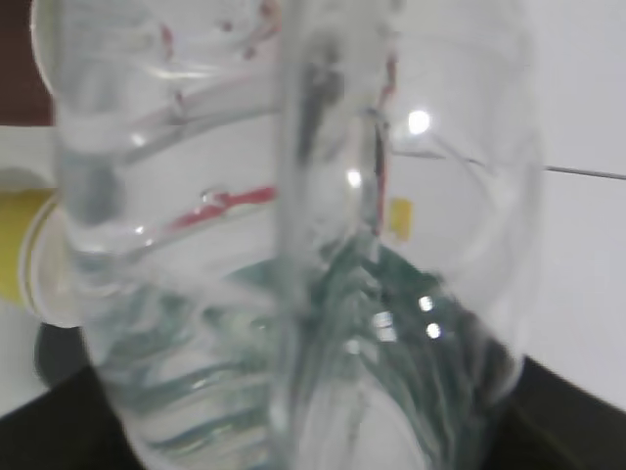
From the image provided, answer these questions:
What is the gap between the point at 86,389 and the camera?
74 millimetres

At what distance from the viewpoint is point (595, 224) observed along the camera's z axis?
40.2 cm

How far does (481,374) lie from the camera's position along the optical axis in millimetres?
78

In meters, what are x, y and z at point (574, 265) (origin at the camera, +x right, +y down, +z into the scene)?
(0.218, 0.041, 0.407)

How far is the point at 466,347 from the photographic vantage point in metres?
0.09

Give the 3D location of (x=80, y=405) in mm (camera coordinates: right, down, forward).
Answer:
(-34, 27, 70)

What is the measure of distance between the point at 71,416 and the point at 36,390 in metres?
0.31

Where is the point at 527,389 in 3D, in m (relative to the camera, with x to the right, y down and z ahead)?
(0.032, 0.026, 0.074)

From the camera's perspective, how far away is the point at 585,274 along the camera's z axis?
0.41 metres

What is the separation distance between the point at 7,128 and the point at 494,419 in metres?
0.30

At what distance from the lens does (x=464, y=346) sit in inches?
3.43

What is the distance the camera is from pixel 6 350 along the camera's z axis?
0.30 m

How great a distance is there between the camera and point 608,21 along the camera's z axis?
0.38 m

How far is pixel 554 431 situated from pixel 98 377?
67mm

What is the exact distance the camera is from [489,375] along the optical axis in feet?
0.26
